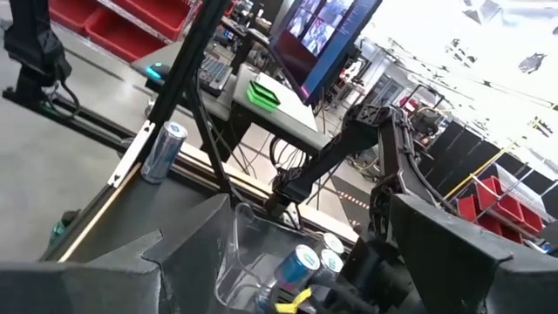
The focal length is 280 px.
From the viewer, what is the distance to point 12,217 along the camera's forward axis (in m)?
1.221

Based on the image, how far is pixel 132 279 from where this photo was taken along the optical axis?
50 mm

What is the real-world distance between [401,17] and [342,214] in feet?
13.098

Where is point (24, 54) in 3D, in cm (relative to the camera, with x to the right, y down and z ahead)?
(-47.6, -19.1, 51.8)

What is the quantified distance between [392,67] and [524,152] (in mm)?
2643

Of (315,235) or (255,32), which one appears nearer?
(315,235)

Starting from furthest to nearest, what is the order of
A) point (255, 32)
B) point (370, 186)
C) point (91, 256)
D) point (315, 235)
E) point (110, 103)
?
1. point (370, 186)
2. point (255, 32)
3. point (110, 103)
4. point (315, 235)
5. point (91, 256)

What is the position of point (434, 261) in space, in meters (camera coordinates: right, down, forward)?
(0.043, 0.029, 0.080)

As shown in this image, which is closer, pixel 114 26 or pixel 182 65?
pixel 182 65

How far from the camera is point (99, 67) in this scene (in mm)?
2679

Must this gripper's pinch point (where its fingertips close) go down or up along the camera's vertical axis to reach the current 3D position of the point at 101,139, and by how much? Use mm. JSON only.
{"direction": "up", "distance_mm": 61}

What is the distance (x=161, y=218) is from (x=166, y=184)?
0.110m

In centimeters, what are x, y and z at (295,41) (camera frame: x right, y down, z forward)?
(5.2, -50.7, 123.0)

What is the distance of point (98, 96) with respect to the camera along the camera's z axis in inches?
91.50

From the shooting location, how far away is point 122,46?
2.475 m

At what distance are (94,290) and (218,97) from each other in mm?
1110

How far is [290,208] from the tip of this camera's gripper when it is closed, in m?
0.720

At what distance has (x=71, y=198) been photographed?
1.449 m

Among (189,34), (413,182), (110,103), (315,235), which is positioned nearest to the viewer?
(413,182)

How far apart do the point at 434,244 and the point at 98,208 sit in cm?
56.5

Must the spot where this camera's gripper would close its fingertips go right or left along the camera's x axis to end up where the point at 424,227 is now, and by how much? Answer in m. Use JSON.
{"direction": "right", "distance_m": 0.031}

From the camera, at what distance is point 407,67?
5.452m

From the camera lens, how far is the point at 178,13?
87.72 inches

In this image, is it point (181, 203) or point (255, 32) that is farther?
point (255, 32)

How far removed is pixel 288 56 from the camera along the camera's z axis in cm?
123.6

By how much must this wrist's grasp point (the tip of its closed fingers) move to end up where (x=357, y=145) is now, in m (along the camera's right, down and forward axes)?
(0.136, -0.045, 0.456)

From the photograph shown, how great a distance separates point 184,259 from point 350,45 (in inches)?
35.86
